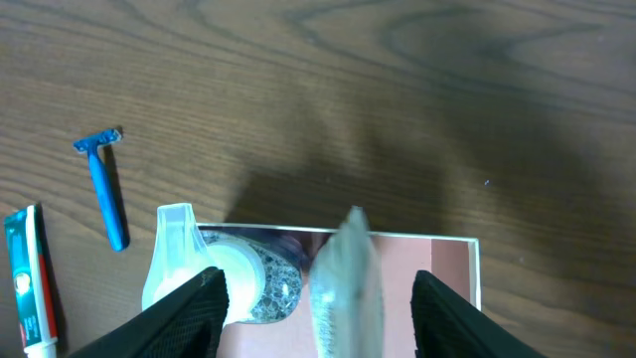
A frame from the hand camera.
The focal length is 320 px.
Question: What is the distance that the fingertips are from the toothpaste tube near column 38, row 329?
Answer: 12.2 in

